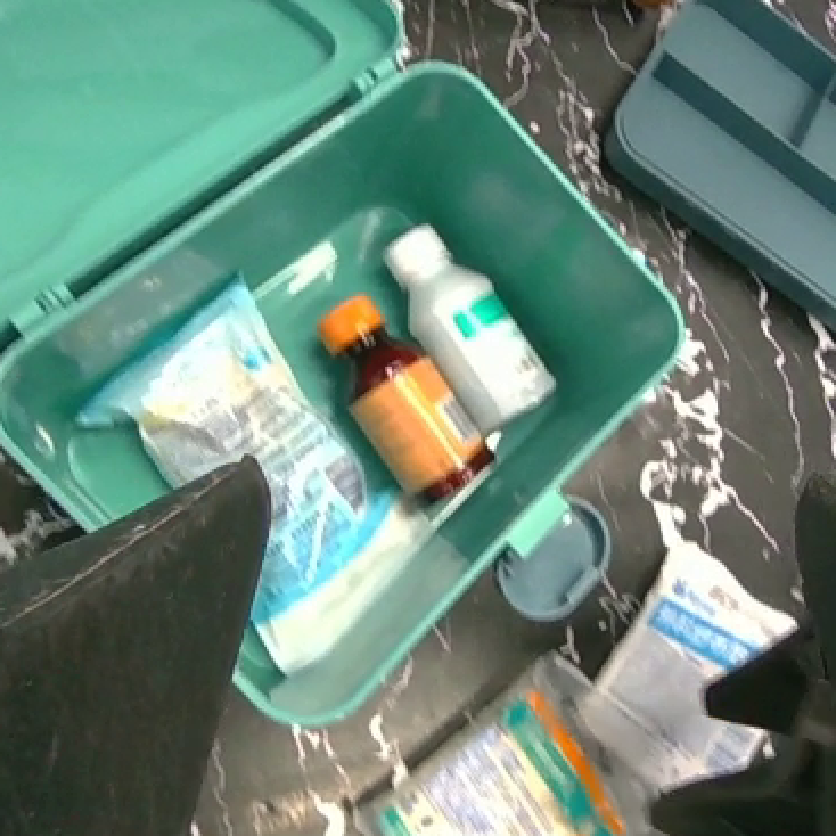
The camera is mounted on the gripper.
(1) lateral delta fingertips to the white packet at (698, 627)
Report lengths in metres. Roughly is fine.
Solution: Around 0.08 metres to the right.
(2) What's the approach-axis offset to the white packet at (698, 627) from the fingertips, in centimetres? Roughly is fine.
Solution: I'd say 11 centimetres.
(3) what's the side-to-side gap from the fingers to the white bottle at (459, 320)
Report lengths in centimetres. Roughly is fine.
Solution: For the white bottle at (459, 320): 4 centimetres to the left.
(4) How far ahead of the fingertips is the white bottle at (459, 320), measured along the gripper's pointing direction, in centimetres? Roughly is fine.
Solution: Looks like 20 centimetres.
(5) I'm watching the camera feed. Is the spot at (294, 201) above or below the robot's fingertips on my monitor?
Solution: In the picture, the spot at (294, 201) is above the robot's fingertips.
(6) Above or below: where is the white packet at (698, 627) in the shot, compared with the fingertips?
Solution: The white packet at (698, 627) appears below the fingertips in the shot.
